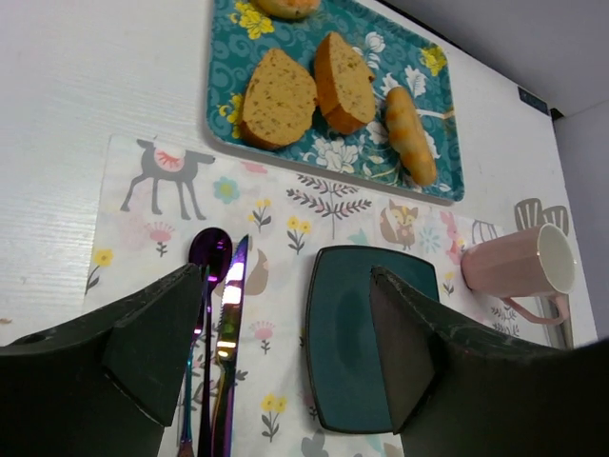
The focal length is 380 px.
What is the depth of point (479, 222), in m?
0.56
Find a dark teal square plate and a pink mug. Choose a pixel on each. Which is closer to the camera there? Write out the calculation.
Dark teal square plate: at (345, 375), depth ≈ 36.2 cm
Pink mug: at (529, 262), depth ≈ 41.9 cm
Comparison: 36.2 < 41.9
Closer: dark teal square plate
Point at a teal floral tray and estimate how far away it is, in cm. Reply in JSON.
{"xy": [402, 59], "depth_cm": 55.3}
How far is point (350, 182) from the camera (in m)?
0.45
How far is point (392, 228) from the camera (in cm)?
46.3
